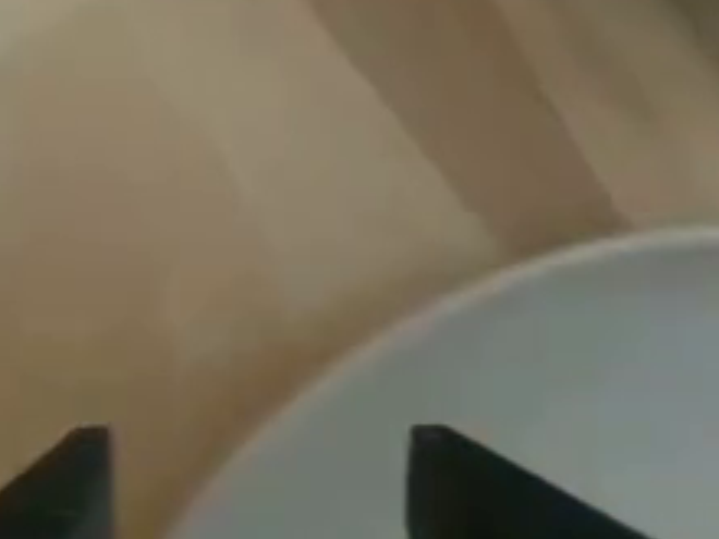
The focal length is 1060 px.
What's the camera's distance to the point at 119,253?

5.3 in.

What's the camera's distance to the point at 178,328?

5.3 in.

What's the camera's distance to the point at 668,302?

6.3 in.

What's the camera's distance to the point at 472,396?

5.8 in.

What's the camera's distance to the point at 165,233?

5.3 in.

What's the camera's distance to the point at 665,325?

6.2 in.

